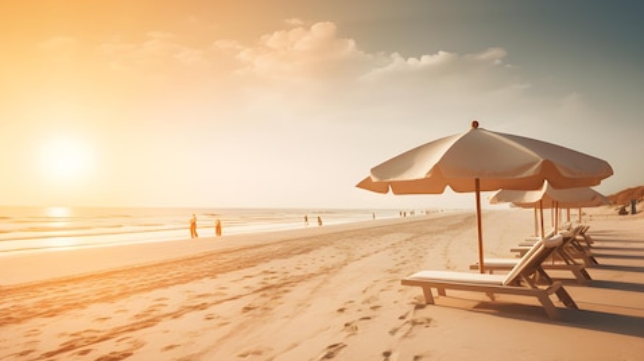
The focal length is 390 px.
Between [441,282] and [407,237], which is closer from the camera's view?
[441,282]

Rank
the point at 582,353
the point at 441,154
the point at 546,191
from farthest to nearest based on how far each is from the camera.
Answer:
the point at 546,191
the point at 441,154
the point at 582,353

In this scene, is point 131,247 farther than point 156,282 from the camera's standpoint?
Yes

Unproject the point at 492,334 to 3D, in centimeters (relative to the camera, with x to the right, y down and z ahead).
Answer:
(196, 180, 459)

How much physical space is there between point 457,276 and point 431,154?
73.0 inches

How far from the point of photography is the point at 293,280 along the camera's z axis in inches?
322

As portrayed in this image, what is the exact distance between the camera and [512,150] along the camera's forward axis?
5057 mm

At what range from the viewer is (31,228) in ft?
109

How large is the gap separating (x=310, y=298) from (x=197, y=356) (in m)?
2.81

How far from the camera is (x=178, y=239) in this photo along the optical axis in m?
21.9

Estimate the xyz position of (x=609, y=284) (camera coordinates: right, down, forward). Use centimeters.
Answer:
(523, 193, 743)

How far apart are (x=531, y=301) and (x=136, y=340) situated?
18.6 ft

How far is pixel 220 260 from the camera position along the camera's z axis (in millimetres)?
11613

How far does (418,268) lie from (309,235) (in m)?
12.8

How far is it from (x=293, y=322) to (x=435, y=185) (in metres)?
4.05

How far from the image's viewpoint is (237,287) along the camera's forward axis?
7.54 m

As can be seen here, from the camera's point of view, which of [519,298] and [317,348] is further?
[519,298]

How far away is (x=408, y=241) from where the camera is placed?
16.6 m

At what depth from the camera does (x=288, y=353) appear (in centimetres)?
402

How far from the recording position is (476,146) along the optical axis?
525cm

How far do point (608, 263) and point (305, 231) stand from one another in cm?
1818

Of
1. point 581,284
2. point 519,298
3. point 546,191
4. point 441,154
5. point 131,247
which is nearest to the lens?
point 441,154

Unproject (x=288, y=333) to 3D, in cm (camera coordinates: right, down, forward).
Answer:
(-41, 188, 469)
